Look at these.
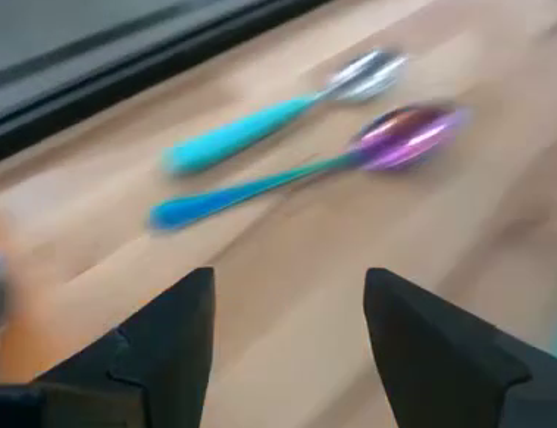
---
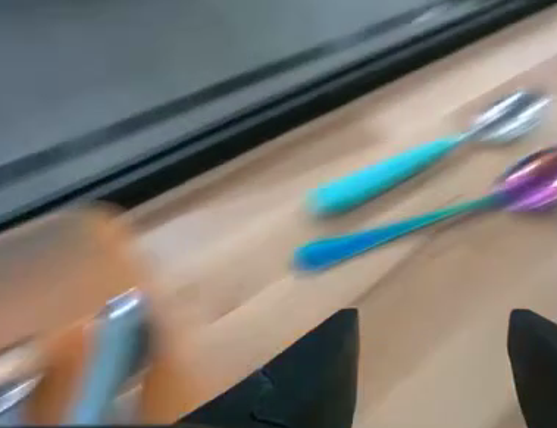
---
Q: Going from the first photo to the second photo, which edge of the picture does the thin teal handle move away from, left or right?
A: left
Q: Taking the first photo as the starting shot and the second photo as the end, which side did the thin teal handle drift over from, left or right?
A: left
